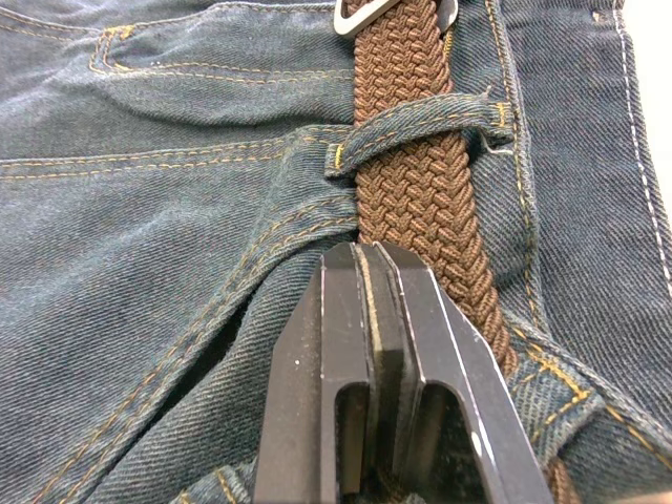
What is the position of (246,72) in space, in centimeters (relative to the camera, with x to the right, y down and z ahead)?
(-3.1, -6.1, 14.5)

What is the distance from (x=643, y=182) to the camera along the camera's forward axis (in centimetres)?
10.0

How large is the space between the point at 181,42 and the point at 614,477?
0.602 feet

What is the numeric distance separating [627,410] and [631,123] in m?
0.077

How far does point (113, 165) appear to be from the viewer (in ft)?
0.462

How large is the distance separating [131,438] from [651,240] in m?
0.124

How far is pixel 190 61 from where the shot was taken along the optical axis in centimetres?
15.2

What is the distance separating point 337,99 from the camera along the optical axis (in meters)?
0.130

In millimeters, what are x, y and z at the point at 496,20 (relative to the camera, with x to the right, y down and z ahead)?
(50, -70, 125)

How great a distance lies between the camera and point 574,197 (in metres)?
0.102

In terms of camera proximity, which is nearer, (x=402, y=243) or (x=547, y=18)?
(x=402, y=243)

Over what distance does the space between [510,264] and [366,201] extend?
1.42 inches

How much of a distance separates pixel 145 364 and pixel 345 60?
0.364ft

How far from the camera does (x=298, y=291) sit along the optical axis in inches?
3.52

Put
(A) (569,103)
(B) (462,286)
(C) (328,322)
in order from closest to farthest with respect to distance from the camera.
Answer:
(C) (328,322)
(B) (462,286)
(A) (569,103)

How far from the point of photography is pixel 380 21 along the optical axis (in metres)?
0.130

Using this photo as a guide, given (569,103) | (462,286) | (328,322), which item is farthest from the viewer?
(569,103)

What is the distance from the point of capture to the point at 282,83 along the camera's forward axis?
139mm

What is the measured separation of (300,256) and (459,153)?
4.4 centimetres

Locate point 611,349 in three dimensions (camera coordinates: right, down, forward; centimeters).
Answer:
(5.9, 2.1, 8.6)

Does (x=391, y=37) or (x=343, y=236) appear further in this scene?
(x=391, y=37)

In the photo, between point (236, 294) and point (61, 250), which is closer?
point (236, 294)

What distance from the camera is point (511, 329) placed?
0.083 meters
